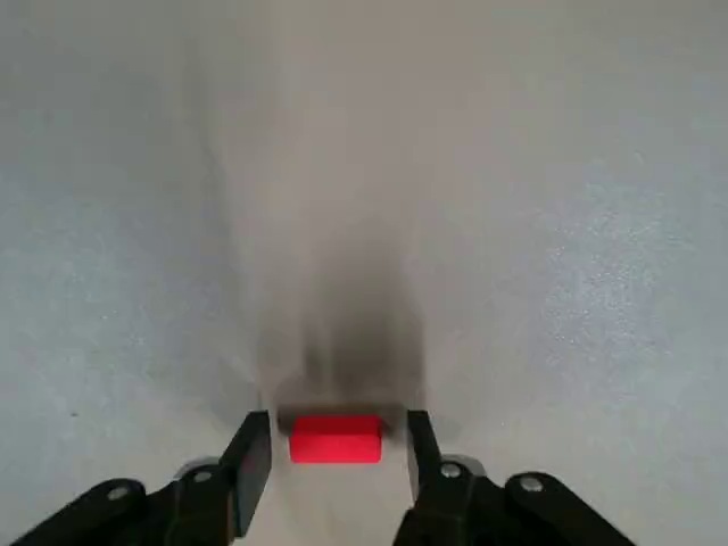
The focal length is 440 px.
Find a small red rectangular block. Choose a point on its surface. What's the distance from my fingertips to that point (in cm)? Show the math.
Where the fingertips would meet: at (341, 429), depth ≈ 15.6 cm
Small red rectangular block: at (322, 438), depth ≈ 15.2 cm
Ahead = object depth - fingertip depth = 15.2 - 15.6 = -0.4 cm
Right of the fingertips ≈ -0.6 cm
Down from the fingertips ≈ 0.2 cm
Straight-line distance = sqrt(ahead^2 + right^2 + down^2) = sqrt((-0.4)^2 + (-0.6)^2 + 0.2^2) = 0.7 cm
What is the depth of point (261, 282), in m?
0.150
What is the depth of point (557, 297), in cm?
14.6
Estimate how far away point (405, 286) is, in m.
0.148
